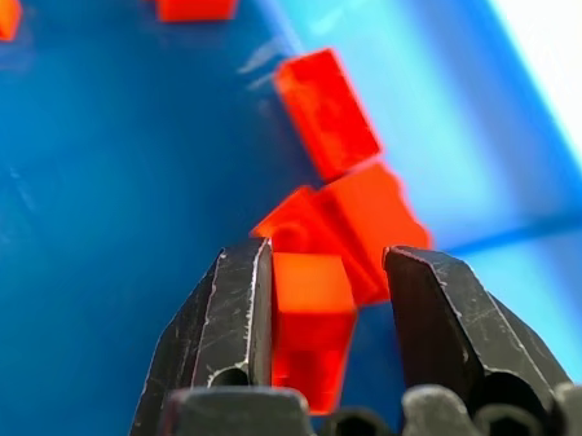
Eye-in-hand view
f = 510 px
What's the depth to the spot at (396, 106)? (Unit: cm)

About 15.3 centimeters from the camera.

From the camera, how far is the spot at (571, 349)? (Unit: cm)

I'd estimate 15.2 centimeters.

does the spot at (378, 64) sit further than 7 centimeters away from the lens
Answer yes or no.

yes

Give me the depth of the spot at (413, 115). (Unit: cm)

I'd say 15.4 centimeters.

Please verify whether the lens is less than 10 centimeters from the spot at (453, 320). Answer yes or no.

yes

